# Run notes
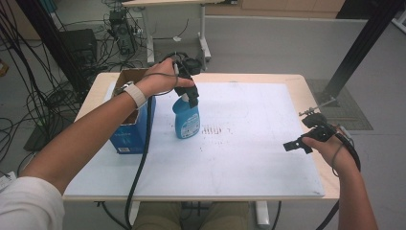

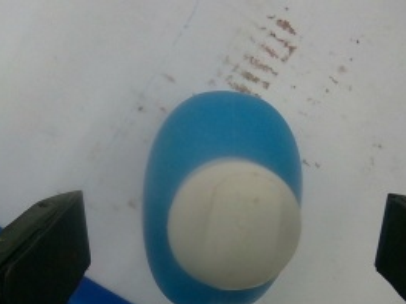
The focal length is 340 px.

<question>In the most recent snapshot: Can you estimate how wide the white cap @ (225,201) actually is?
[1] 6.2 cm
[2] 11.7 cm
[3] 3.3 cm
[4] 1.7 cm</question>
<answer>[3]</answer>
